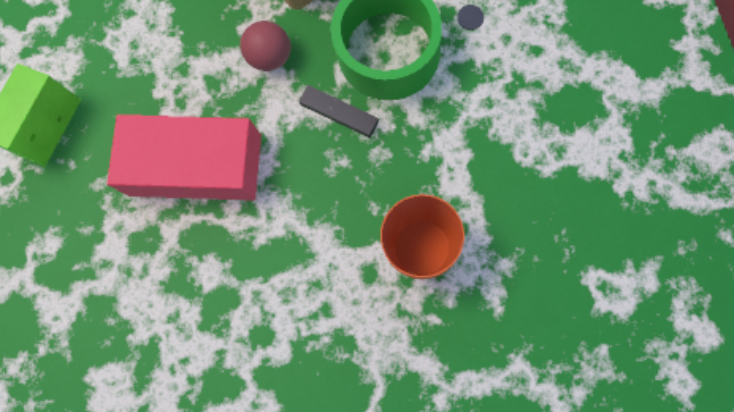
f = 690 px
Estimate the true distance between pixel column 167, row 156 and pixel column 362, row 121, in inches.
6.3 inches
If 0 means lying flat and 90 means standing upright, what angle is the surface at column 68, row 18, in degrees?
0 deg
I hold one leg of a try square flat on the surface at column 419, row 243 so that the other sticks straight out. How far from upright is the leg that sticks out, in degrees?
0 deg
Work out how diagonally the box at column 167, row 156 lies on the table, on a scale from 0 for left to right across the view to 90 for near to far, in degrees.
3 deg
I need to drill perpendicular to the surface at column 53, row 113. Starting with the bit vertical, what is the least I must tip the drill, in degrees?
89 deg
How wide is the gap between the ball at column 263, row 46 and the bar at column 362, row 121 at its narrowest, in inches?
1.1 inches
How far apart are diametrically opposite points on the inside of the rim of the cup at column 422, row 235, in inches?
2.4 inches
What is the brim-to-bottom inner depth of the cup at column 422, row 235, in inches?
2.5 inches
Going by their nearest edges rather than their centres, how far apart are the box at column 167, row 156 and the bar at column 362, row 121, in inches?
1.7 inches
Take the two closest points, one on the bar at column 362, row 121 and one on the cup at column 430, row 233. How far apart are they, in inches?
3.1 inches
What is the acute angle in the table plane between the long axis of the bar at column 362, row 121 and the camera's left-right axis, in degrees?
27 deg
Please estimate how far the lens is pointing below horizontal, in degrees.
77 deg
